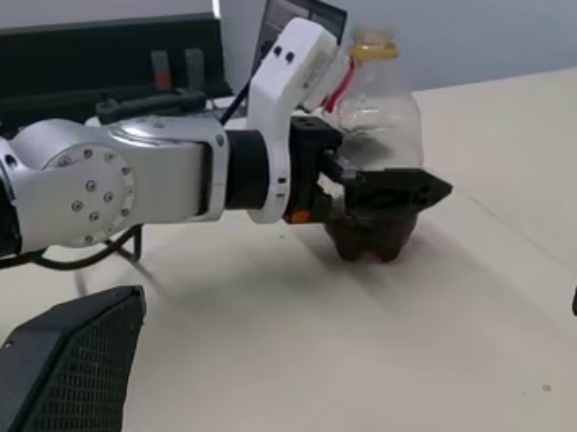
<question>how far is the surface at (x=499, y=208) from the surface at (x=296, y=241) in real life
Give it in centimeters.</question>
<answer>Roughly 16 cm</answer>
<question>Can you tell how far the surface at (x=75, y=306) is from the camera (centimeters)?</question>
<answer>Roughly 9 cm</answer>
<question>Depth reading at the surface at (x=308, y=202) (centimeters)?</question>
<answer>Roughly 40 cm</answer>
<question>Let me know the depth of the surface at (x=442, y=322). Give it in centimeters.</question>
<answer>Roughly 38 cm</answer>
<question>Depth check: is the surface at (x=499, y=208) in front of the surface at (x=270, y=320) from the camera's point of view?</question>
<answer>No</answer>
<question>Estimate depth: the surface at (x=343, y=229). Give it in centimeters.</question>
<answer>Roughly 43 cm</answer>
